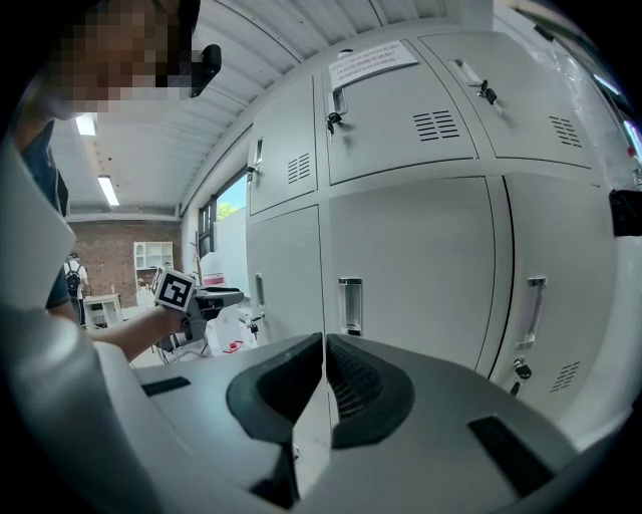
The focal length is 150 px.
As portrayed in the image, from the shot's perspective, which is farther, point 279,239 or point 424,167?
point 279,239

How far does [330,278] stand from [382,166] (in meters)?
0.23

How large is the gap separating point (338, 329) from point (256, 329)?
282 mm

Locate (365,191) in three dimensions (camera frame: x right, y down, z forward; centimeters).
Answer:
(7.4, -11.7, 24.6)

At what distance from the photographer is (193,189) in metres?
2.27

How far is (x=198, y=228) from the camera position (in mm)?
2913

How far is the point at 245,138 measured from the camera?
1.33 m

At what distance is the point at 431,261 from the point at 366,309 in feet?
0.43

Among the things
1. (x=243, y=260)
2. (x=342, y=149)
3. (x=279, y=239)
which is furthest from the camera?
(x=243, y=260)

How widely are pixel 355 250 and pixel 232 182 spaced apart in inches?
105.96

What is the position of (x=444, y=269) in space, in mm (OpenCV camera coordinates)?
(176, 16, 186)

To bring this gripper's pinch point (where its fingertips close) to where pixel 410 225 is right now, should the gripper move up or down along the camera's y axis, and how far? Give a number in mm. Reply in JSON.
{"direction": "up", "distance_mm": 104}

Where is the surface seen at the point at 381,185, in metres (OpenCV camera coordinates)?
(0.098, -0.123, 0.232)

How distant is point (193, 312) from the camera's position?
244mm

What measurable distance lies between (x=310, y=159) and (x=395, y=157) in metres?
0.19

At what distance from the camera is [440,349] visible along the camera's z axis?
0.18m

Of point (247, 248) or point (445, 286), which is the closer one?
point (445, 286)

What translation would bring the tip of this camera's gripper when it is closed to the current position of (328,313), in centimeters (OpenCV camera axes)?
(1.8, 6.0, 19.3)

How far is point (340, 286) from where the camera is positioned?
279 millimetres

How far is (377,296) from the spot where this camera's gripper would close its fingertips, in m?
0.17

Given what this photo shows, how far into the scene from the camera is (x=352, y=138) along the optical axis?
0.25 m

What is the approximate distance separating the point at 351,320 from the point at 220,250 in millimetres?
2811

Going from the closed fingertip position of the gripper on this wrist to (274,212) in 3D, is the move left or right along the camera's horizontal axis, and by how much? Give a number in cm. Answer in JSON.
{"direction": "left", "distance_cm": 12.2}

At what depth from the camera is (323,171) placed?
293mm

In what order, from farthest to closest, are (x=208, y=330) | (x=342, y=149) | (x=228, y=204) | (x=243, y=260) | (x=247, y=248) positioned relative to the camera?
(x=228, y=204) > (x=243, y=260) > (x=208, y=330) > (x=247, y=248) > (x=342, y=149)

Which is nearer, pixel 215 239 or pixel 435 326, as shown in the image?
pixel 435 326

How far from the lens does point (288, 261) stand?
0.36 meters
